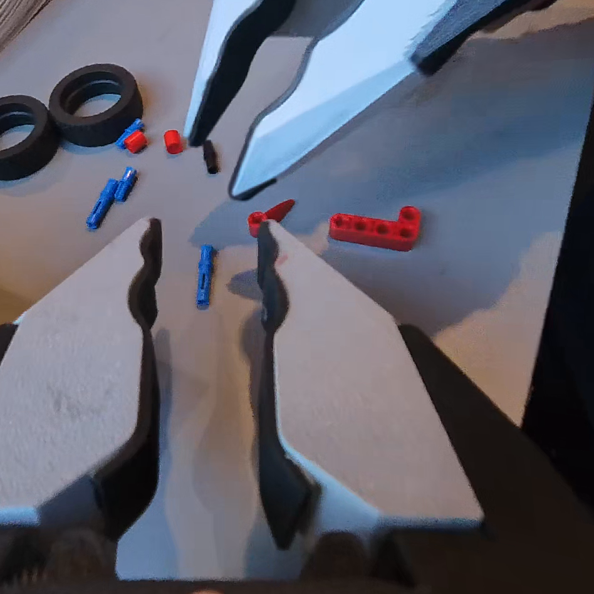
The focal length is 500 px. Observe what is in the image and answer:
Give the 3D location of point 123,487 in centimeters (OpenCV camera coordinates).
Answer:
(-2.5, 2.7, 6.9)

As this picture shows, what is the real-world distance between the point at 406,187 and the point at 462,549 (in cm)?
16.3

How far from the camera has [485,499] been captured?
7.2 centimetres

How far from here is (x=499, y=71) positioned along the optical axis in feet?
0.780

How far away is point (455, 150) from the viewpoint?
8.59 inches

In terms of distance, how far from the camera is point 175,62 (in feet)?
0.809

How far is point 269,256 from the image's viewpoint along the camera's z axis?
0.120 metres

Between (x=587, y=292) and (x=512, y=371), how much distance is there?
0.541 ft

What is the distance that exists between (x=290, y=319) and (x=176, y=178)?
0.139 m

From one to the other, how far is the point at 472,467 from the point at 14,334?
0.076 meters

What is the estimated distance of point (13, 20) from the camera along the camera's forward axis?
25.5cm

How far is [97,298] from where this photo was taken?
95 mm

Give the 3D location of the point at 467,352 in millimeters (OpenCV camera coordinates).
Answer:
(53, 18, 180)

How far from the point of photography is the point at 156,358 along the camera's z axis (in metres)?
0.176

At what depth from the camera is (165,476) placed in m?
0.159

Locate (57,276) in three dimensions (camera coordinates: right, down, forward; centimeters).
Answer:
(-9.7, -0.8, 19.0)
